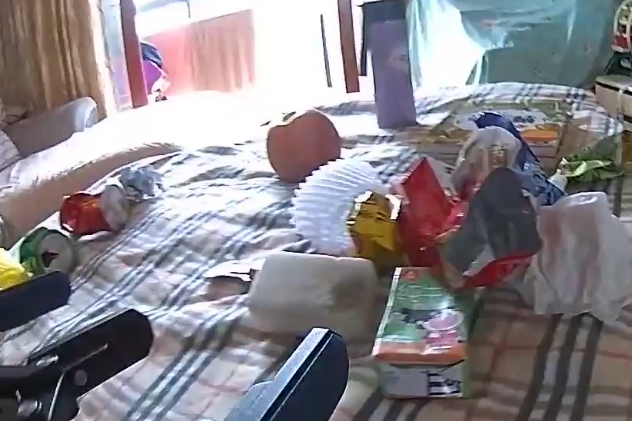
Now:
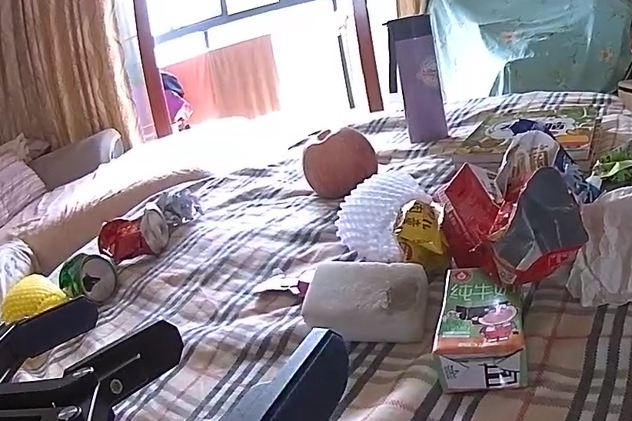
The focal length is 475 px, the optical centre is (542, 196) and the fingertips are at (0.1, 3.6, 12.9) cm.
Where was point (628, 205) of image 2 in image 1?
[588, 212]
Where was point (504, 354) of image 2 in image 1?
[447, 363]
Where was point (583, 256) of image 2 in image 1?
[537, 262]
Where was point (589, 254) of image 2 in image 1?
[544, 261]
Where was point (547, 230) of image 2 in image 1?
[500, 232]
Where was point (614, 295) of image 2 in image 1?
[569, 305]
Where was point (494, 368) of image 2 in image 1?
[436, 377]
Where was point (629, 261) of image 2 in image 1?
[586, 270]
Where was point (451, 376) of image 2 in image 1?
[392, 382]
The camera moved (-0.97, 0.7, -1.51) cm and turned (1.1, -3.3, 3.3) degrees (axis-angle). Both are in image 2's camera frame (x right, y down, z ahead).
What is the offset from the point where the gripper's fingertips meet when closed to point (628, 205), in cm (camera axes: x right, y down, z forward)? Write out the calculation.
In image 1: (588, 212)
Lens distortion: small
With the camera's turn undone = (588, 212) rotated by (-1.1, 3.3, -3.3) degrees = (617, 218)
Parallax in y = 218 - 205 = 13 px
Pixels from centre = 218 - 196 = 22 px
Depth = (focal length * move down - pixels from centre * move ahead) / parallax = (475 * 0.7 - 22 * (-1.51)) / 13 = (332.5 - (-33.22)) / 13 = 365.72 / 13 = 28.1 cm
Right of the camera = (x - centre x) * depth / focal length = (628 - 542) * 28.1 / 475 = 5.1 cm
Down from the camera = (y - centre y) * depth / focal length = (205 - 196) * 28.1 / 475 = 0.5 cm
Offset = (right, down, depth) - fingertips = (5.1, 0.5, 28.1) - (0.1, 3.6, 12.9) = (5.0, -3.1, 15.2) cm
Is that point where the fingertips would close? no
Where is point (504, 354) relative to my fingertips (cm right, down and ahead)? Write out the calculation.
In image 1: (447, 363)
Lens distortion: too large to triangulate
Depth ≈ 23.4 cm
Right of the camera ≈ -1.9 cm
Down from the camera ≈ 8.1 cm
Offset = (right, down, depth) - fingertips = (-1.9, 8.1, 23.4) - (0.1, 3.6, 12.9) = (-2.0, 4.5, 10.5) cm
Is that point where the fingertips would close? no
